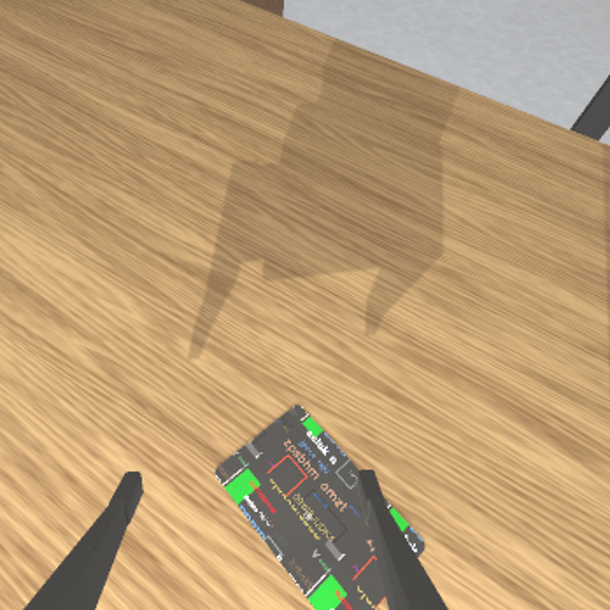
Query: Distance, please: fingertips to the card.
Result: 4.9 centimeters from the fingertips.
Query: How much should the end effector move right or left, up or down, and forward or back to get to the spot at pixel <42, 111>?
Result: 17.7 centimeters left, 16.3 centimeters up and 24.2 centimeters forward in the gripper frame.
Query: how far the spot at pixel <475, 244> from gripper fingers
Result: About 23.5 centimeters straight-line.
